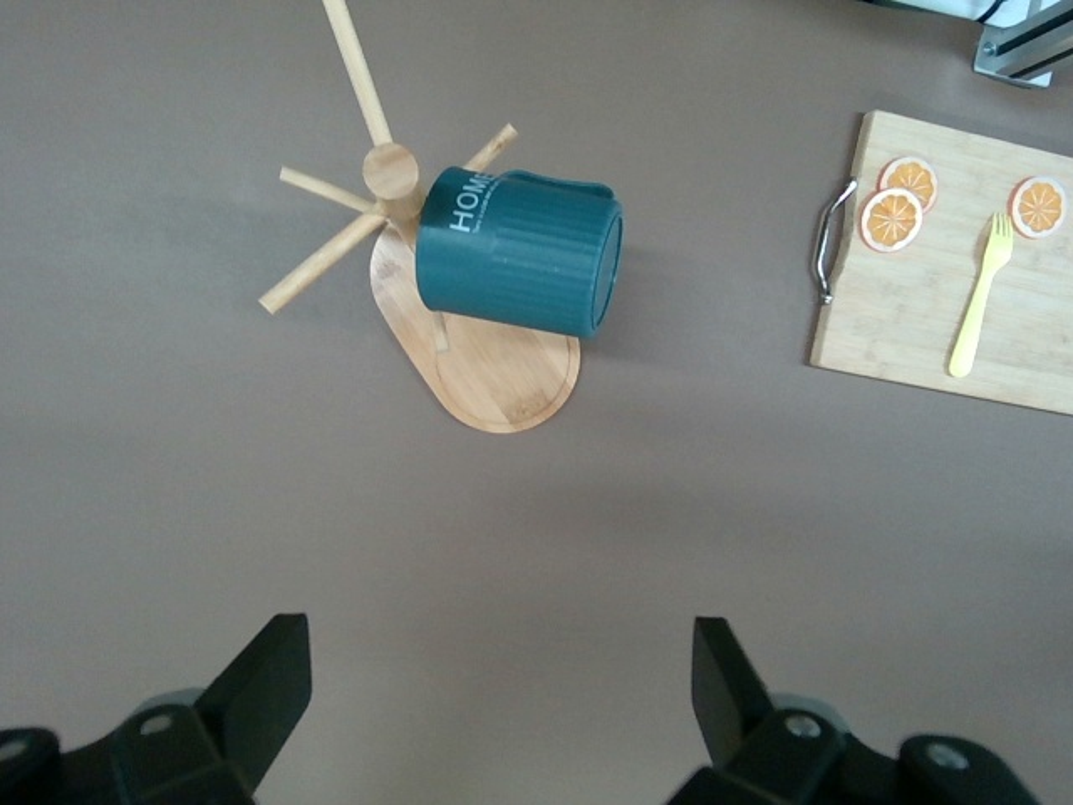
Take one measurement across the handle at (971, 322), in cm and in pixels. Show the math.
Real size ≈ 10.2 cm
Edges: (958, 376), (984, 271)
Apparent size = √((984 − 958)² + (376 − 271)²) = 108 px
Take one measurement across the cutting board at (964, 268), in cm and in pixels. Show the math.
Real size ≈ 23.8 cm
Edges: (940, 389), (990, 139)
Apparent size = √((990 − 940)² + (389 − 139)²) = 255 px
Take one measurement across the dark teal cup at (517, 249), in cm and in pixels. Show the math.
Real size ≈ 8.1 cm
Edges: (505, 322), (531, 173)
Apparent size = √((531 − 505)² + (322 − 173)²) = 151 px
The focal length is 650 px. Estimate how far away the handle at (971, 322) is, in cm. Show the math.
Distance from the camera = focal length × real size ÷ apparent size = 650 × 10.2 ÷ 108 = 61.4 cm
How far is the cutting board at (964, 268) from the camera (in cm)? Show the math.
Distance from the camera = focal length × real size ÷ apparent size = 650 × 23.8 ÷ 255 = 60.7 cm
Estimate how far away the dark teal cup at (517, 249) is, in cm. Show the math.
Distance from the camera = focal length × real size ÷ apparent size = 650 × 8.1 ÷ 151 = 34.9 cm
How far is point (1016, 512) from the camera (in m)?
0.682
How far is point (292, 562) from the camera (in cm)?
58.9
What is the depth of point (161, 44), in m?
0.521
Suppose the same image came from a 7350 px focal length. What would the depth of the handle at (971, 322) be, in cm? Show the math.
Distance from the camera = focal length × real size ÷ apparent size = 7350 × 10.2 ÷ 108 = 694.2 cm
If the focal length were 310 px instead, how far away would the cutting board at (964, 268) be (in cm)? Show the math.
Distance from the camera = focal length × real size ÷ apparent size = 310 × 23.8 ÷ 255 = 28.9 cm
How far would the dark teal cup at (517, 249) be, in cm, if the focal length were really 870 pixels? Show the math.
Distance from the camera = focal length × real size ÷ apparent size = 870 × 8.1 ÷ 151 = 46.7 cm
